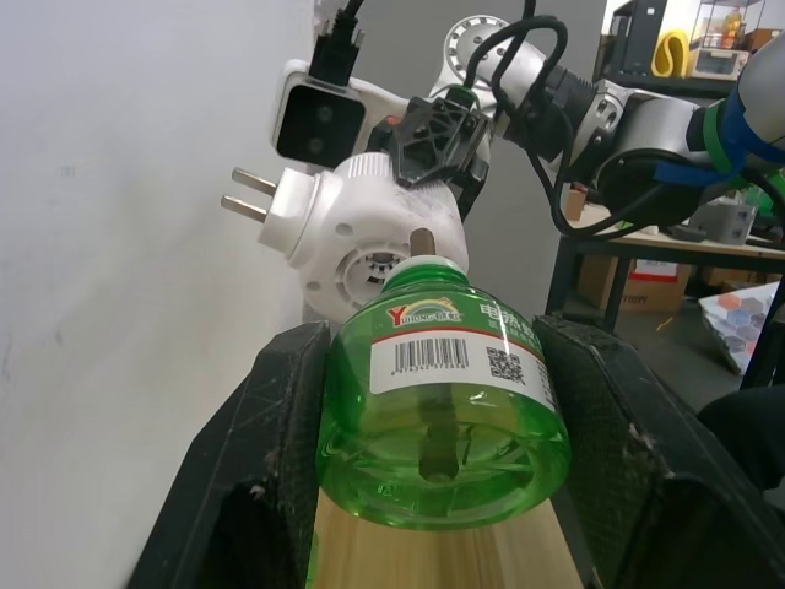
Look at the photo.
the green liquid bottle at <412, 448> real width ... 36 millimeters
measured depth of the green liquid bottle at <412, 448> ... 74 millimeters
